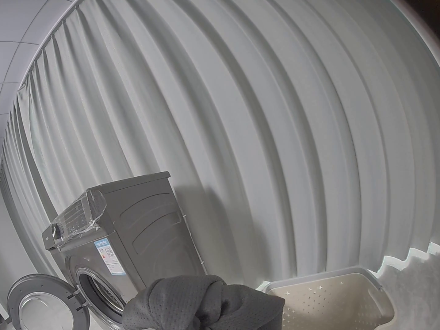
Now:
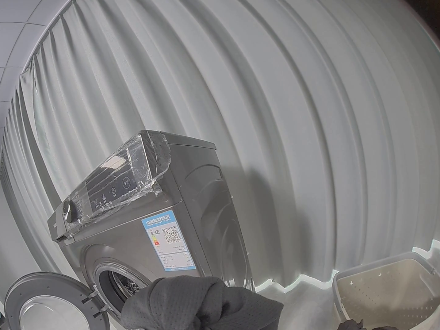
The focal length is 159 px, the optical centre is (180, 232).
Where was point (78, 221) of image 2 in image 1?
[61, 239]
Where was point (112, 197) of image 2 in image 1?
[77, 227]
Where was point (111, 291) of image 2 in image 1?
[90, 290]
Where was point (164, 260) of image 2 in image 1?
[109, 267]
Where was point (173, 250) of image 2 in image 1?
[112, 262]
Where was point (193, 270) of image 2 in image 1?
[125, 276]
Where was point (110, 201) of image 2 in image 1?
[76, 229]
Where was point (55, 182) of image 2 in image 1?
[50, 194]
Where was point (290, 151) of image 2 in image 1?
[244, 171]
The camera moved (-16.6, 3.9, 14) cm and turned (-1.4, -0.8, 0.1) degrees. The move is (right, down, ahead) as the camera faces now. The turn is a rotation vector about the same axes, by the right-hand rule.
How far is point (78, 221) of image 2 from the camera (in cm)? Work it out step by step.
In image 1: (61, 239)
Lens distortion: too large to triangulate
Depth by eye ≈ 36.5 cm
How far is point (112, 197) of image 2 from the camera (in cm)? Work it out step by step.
In image 1: (77, 227)
Lens distortion: too large to triangulate
Depth by eye ≈ 27.1 cm
